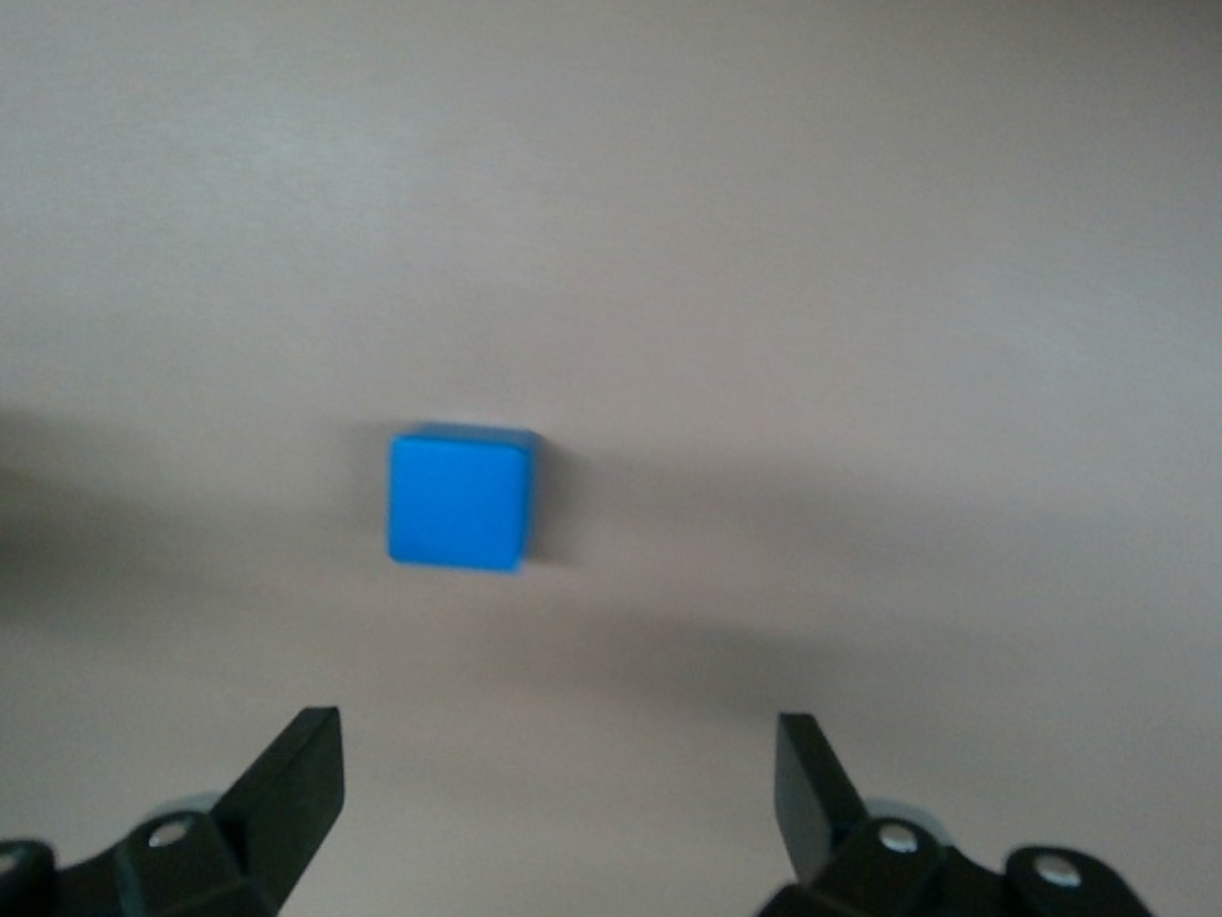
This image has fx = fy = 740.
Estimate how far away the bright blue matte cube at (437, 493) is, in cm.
27.8
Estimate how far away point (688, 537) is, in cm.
33.1
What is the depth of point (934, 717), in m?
0.348
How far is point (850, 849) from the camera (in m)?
0.103
